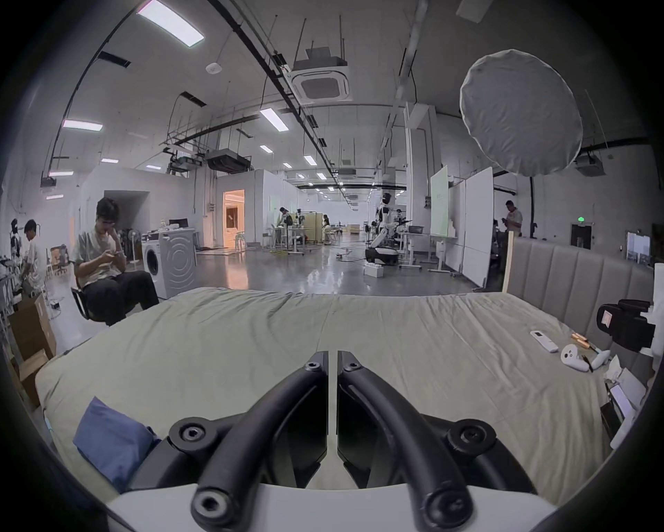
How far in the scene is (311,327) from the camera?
67.4 centimetres

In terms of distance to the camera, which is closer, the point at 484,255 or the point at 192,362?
the point at 192,362

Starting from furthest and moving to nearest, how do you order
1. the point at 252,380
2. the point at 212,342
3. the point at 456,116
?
the point at 456,116
the point at 212,342
the point at 252,380

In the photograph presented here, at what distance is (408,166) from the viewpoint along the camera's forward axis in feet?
17.75

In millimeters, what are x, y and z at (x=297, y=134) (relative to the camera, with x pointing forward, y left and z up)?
(5955, 1231, 4676)

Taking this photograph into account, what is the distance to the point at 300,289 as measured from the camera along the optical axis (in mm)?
2727

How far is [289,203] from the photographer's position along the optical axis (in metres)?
7.28

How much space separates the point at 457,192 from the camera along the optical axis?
126.93 inches

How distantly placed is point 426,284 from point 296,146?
677.6 centimetres

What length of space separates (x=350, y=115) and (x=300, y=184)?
10.852ft

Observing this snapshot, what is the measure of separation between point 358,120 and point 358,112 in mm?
335

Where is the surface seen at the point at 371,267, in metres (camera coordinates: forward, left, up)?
(3.266, -0.668, -0.032)

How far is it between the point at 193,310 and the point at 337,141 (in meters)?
7.89

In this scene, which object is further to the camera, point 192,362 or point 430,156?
point 430,156

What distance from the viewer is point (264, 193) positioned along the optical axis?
6.50 metres

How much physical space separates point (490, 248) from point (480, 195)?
851mm

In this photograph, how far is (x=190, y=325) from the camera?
0.60 metres

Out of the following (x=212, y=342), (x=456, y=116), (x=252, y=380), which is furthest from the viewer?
(x=456, y=116)

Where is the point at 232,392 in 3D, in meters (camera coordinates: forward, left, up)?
(0.346, 0.222, -0.283)

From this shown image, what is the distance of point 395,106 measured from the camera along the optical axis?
13.160ft

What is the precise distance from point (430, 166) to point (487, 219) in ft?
12.76

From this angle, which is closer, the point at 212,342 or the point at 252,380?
the point at 252,380

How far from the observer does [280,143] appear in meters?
6.48
